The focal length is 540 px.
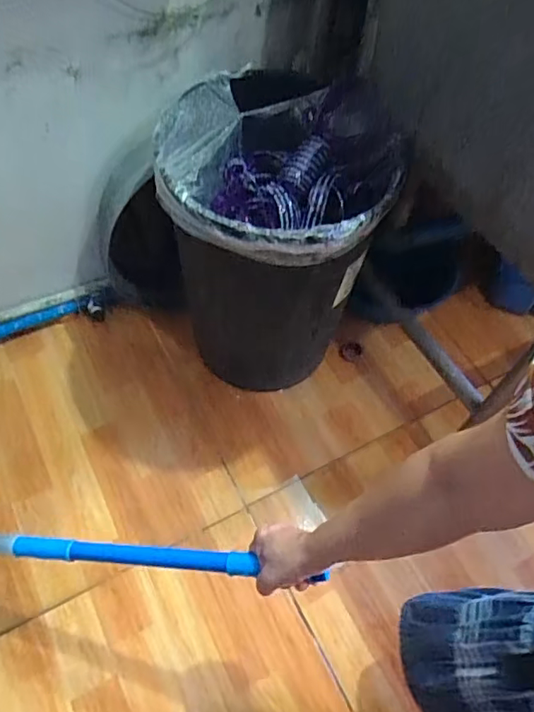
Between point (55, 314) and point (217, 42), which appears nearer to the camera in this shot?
point (217, 42)

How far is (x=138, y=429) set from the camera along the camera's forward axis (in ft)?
3.732

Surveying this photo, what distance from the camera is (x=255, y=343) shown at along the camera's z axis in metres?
1.080

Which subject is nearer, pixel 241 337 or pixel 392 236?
pixel 241 337

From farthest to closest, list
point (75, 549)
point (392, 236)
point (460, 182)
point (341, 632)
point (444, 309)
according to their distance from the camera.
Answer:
1. point (444, 309)
2. point (392, 236)
3. point (341, 632)
4. point (460, 182)
5. point (75, 549)

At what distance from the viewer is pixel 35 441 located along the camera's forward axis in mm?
1099

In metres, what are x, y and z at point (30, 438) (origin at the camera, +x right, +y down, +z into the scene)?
(-0.484, 0.168, 1.105)

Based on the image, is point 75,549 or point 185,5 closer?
point 75,549

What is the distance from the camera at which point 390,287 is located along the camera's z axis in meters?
1.261

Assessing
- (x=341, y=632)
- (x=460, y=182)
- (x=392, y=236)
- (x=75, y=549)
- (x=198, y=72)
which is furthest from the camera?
(x=392, y=236)

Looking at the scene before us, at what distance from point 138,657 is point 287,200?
2.592ft

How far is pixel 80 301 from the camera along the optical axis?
124.1 cm

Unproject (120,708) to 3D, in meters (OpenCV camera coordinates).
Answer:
(-0.235, 0.565, 0.866)

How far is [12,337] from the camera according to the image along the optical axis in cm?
120.2

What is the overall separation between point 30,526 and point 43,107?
2.459 ft

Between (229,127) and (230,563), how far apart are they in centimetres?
63.7

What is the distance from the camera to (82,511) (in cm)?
101.1

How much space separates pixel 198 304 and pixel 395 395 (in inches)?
21.02

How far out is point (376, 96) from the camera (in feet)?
2.919

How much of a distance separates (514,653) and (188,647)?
561 mm

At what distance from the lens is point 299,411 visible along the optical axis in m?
1.185

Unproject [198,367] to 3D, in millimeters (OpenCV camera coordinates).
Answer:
(-153, 26, 1213)

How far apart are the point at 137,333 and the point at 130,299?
8.0 cm
